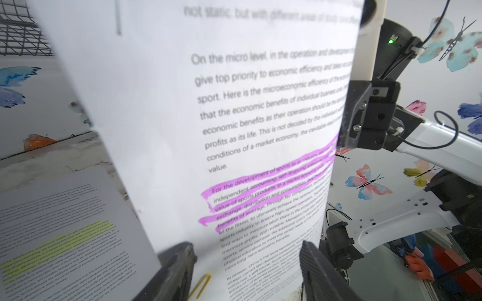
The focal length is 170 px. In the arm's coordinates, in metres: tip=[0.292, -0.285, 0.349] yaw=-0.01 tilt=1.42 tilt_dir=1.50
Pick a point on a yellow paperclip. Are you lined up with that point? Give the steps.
Yellow paperclip: pixel (200, 285)
Where the gripper would land if it went straight down: (224, 271)
Error right in the picture ≈ -0.013 m
Error up in the picture ≈ -0.007 m
Picture right, in the arm's axes = (cos(yaw), sin(yaw)) = (cos(-0.01), sin(-0.01)) = (1.000, -0.010)
Picture up, in the arm's axes = (-sin(yaw), cos(yaw)) = (0.010, 1.000)
Move = error right × picture right + error up × picture up = -0.013 × (1.000, -0.010) + (-0.007) × (0.010, 1.000) = (-0.013, -0.007) m
Goal = tip + move = (0.292, -0.285) + (-0.013, -0.007) = (0.279, -0.292) m
Distance to move = √((-0.013)² + (-0.007)²) = 0.015 m
Lined up (within 0.02 m)? 0.015 < 0.02, so yes
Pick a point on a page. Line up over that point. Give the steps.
Page: pixel (235, 104)
Where the gripper would land if it went straight down: (224, 271)
Error right in the picture ≈ -0.032 m, ignoring height (the point only appears right of the landing spot because of the viewpoint)
Error up in the picture ≈ 0.019 m
Picture right, in the arm's axes = (cos(yaw), sin(yaw)) = (cos(-0.01), sin(-0.01)) = (1.000, -0.010)
Picture up, in the arm's axes = (-sin(yaw), cos(yaw)) = (0.010, 1.000)
Move = error right × picture right + error up × picture up = -0.032 × (1.000, -0.010) + 0.019 × (0.010, 1.000) = (-0.032, 0.019) m
Goal = tip + move = (0.292, -0.285) + (-0.032, 0.019) = (0.260, -0.266) m
Distance to move = √((-0.032)² + 0.019²) = 0.037 m
Lined up to begin with (within 0.02 m)? 0.037 ≥ 0.02, so no
